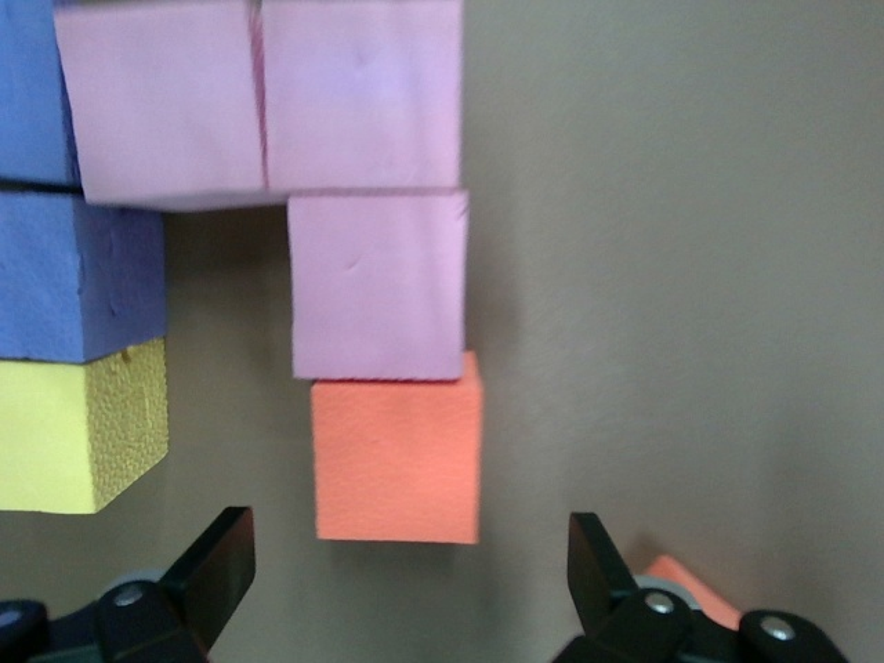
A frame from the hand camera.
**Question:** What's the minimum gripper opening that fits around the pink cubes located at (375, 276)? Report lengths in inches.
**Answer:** 2.3 inches wide.

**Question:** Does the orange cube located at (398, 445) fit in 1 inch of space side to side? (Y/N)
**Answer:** N

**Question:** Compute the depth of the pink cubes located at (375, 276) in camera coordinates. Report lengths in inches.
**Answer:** Maybe 7.0 inches.

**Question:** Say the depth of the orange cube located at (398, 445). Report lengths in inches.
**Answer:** Looks like 7.4 inches.

